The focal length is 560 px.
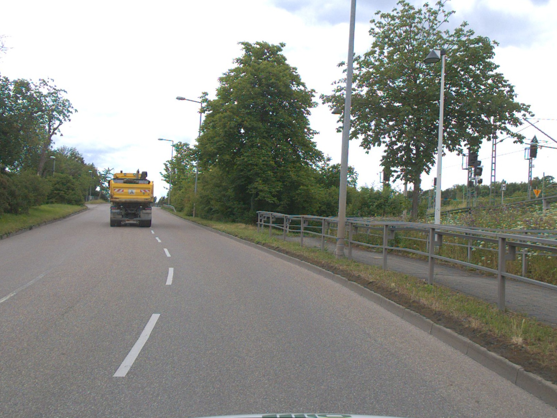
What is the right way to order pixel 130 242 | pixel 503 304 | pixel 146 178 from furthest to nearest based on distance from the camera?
pixel 146 178 → pixel 130 242 → pixel 503 304

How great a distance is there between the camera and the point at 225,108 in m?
33.2

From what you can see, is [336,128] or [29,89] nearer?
[336,128]

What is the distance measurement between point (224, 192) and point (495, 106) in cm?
2313

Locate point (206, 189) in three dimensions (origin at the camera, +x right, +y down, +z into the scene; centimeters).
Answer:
(-558, -146, 4376)

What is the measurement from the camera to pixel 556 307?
329 inches

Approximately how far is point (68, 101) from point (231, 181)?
11.8 meters

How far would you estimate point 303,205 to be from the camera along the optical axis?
38.3 m

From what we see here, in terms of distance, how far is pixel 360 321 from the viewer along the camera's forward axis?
305 inches

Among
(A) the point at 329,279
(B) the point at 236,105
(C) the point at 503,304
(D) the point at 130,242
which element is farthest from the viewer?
(B) the point at 236,105

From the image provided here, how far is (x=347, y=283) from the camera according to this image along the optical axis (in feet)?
36.8

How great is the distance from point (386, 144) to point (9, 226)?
697 inches

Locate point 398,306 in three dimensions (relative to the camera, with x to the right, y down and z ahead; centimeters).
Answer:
(180, 140, 847)

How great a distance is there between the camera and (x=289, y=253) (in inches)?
661

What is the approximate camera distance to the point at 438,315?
7.29 m

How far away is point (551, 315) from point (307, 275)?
6.13 meters

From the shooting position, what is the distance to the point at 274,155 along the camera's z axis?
3457cm

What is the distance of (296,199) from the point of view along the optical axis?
121 feet

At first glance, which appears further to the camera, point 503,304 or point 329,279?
point 329,279

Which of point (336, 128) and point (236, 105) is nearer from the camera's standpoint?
point (336, 128)

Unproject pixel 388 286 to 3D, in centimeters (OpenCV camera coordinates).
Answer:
(186, 125, 950)

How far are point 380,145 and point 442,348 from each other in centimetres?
1729

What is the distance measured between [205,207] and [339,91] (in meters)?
24.5
